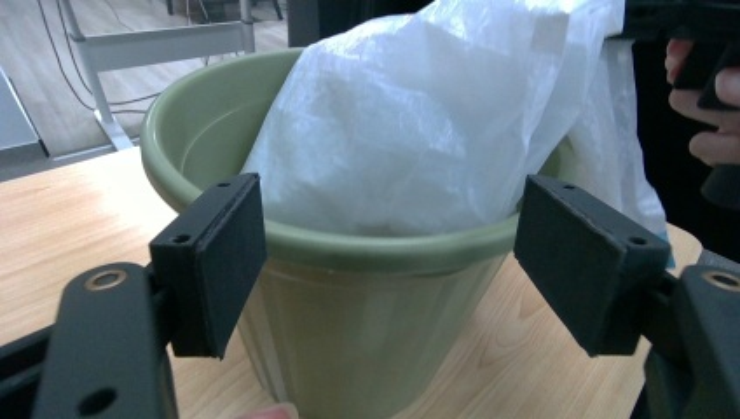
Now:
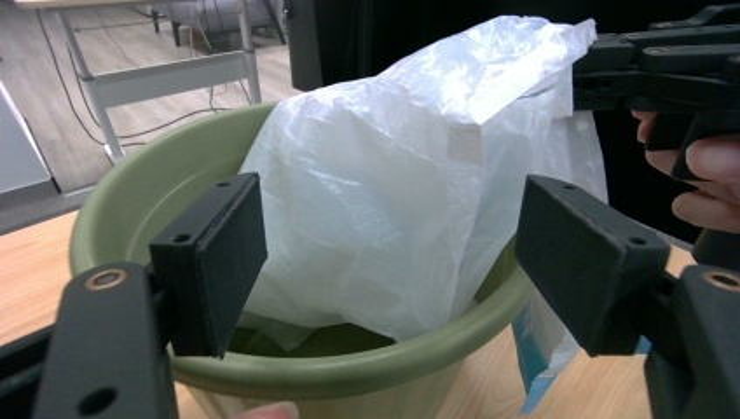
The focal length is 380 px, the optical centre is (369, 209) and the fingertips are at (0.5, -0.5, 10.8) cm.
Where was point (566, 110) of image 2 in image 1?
[617, 28]
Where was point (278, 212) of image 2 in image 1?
[329, 130]
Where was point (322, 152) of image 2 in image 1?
[390, 64]
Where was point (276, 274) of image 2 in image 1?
[328, 188]
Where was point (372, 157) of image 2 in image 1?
[443, 64]
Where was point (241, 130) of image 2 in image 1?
[271, 71]
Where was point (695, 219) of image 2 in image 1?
[709, 154]
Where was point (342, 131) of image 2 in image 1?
[414, 42]
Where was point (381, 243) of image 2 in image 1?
[444, 146]
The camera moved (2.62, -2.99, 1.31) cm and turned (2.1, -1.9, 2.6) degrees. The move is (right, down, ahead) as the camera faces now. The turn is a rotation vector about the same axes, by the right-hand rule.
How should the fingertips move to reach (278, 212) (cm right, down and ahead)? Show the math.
In image 1: (329, 130)
Lens distortion: small
Corrected for the turn = (329, 130) rotated by (-2.1, 1.9, -2.6) degrees = (339, 146)
Shift in y = 146 - 212 = -66 px
Pixels from centre = 146 - 209 = -63 px
Depth = (focal length · move down - pixels from centre · move ahead) / shift = (380 · (-2.99) - (-63) · 1.31) / (-66) = (-1136.2 - (-82.53)) / (-66) = -1053.67 / (-66) = 16.0 cm
Right of the camera = (x - centre x) · depth / focal length = (278 - 369) · 16.0 / 380 = -3.8 cm
Down from the camera = (y - centre y) · depth / focal length = (212 - 209) · 16.0 / 380 = 0.1 cm
Offset = (right, down, depth) - fingertips = (-3.8, 0.1, 16.0) - (0.5, -0.5, 10.8) = (-4.3, 0.6, 5.2) cm
If I closed now, would that point be between the fingertips? no
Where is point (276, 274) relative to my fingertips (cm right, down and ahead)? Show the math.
In image 1: (328, 188)
Lens distortion: small
Corrected for the turn = (328, 188) rotated by (-2.1, 1.9, -2.6) degrees = (340, 204)
Shift in y = 204 - 274 = -70 px
Pixels from centre = 204 - 209 = -5 px
Depth = (focal length · move down - pixels from centre · move ahead) / shift = (380 · (-2.99) - (-5) · 1.31) / (-70) = (-1136.2 - (-6.55)) / (-70) = -1129.65 / (-70) = 16.1 cm
Right of the camera = (x - centre x) · depth / focal length = (276 - 369) · 16.1 / 380 = -3.9 cm
Down from the camera = (y - centre y) · depth / focal length = (274 - 209) · 16.1 / 380 = 2.8 cm
Offset = (right, down, depth) - fingertips = (-3.9, 2.8, 16.1) - (0.5, -0.5, 10.8) = (-4.4, 3.3, 5.3) cm
If I closed now, would that point be between the fingertips? no
